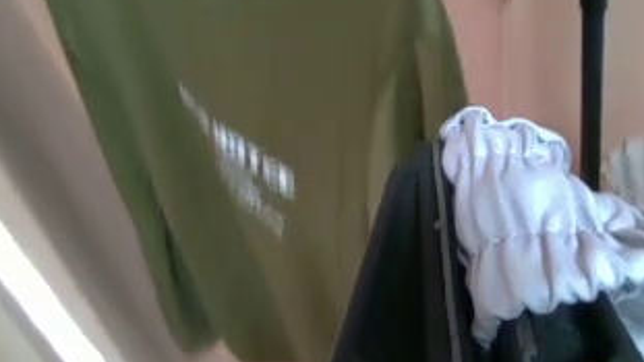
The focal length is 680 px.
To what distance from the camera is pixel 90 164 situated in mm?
658

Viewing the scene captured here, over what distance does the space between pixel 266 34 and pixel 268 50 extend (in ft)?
0.038

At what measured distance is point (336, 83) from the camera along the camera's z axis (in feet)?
1.342

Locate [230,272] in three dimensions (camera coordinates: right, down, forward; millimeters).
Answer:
(-82, 83, 637)

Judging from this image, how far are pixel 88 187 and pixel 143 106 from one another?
0.524 ft

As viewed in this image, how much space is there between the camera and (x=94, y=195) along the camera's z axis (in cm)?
66.8

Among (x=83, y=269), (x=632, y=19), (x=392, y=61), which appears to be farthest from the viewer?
(x=632, y=19)

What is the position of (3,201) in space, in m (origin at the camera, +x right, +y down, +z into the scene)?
(-0.266, 0.017, 0.609)

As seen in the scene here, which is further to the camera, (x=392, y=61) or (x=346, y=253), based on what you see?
(x=346, y=253)

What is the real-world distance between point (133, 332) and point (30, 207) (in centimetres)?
19.7

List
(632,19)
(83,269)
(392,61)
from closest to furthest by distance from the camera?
(392,61)
(83,269)
(632,19)

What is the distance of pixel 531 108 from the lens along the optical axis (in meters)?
0.931

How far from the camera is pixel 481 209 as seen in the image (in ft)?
0.304

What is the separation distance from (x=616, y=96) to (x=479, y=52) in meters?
0.308

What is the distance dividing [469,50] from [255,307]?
413 mm

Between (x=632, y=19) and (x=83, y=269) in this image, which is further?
(x=632, y=19)

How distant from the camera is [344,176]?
18.22 inches

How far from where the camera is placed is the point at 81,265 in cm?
68.0

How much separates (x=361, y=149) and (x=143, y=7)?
0.171m

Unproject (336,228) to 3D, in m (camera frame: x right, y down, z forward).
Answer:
(0.012, 0.035, 0.507)

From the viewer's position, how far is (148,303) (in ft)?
2.490

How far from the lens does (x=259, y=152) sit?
0.496m
